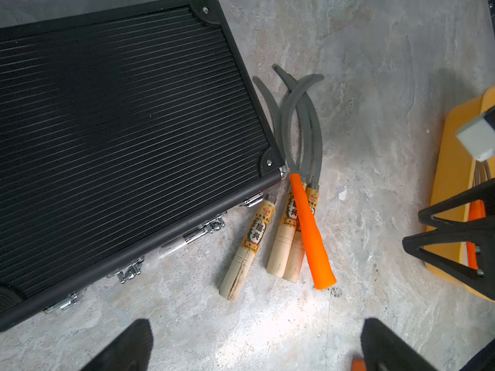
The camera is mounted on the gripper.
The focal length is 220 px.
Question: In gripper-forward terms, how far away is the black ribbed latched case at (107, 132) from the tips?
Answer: 0.141 m more.

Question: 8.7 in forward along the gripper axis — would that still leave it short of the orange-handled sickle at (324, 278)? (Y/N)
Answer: N

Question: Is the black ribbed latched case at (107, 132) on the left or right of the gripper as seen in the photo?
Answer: From what I can see, left.

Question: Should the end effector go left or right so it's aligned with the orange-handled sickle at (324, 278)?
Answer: Looks like right.

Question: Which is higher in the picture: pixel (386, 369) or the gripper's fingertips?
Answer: In the picture, the gripper's fingertips appear higher than pixel (386, 369).

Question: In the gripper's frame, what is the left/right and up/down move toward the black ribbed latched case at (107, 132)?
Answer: Shift 0.133 m to the left and 0.050 m up.

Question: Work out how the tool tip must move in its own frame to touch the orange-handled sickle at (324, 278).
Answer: In the end effector's own frame, reaching the orange-handled sickle at (324, 278) takes a move of 0.088 m to the right, 0.121 m down and 0.147 m forward.

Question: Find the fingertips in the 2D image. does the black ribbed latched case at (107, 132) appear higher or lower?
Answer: The black ribbed latched case at (107, 132) is higher in the 2D image.

